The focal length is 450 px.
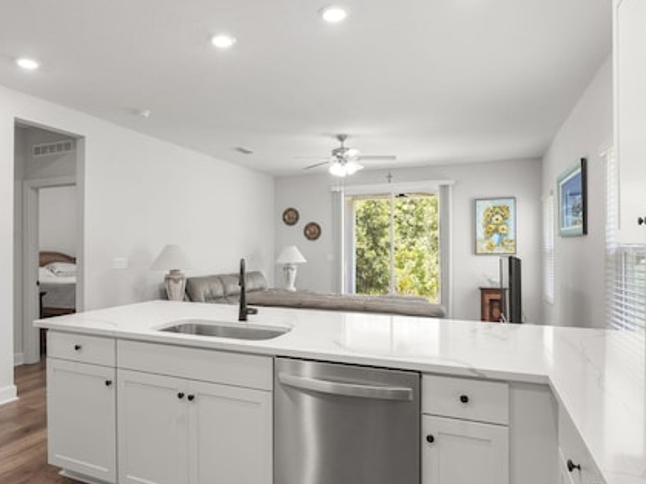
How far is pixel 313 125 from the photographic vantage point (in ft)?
15.6

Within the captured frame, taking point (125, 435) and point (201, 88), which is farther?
point (201, 88)

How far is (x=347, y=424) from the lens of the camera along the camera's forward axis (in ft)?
5.62

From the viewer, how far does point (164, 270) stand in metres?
5.02

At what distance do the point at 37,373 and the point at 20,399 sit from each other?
86 cm

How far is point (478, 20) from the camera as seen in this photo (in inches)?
104

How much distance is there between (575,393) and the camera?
136 centimetres

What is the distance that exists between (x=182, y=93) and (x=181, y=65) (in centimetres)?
58

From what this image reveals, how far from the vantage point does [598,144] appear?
3.38 m

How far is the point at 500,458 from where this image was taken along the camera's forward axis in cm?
156

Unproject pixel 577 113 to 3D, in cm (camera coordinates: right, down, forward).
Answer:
(220, -113, 419)

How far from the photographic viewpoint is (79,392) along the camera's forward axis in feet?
7.20

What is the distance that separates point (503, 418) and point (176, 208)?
15.6ft

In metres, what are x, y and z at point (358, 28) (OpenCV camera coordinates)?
(0.19, -1.25, 2.68)

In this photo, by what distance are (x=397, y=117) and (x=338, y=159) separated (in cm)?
91

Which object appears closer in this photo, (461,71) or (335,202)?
(461,71)

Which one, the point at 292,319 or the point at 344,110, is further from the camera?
the point at 344,110

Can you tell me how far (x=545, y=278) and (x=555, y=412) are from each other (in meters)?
5.54

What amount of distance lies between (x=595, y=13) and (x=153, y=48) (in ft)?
8.50

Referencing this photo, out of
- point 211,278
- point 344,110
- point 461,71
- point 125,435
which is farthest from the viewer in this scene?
point 211,278

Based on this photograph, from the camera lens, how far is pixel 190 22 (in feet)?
8.29

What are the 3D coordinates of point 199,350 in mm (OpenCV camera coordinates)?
(-563, 491, 1950)

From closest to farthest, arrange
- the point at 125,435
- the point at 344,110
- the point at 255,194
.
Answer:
the point at 125,435
the point at 344,110
the point at 255,194
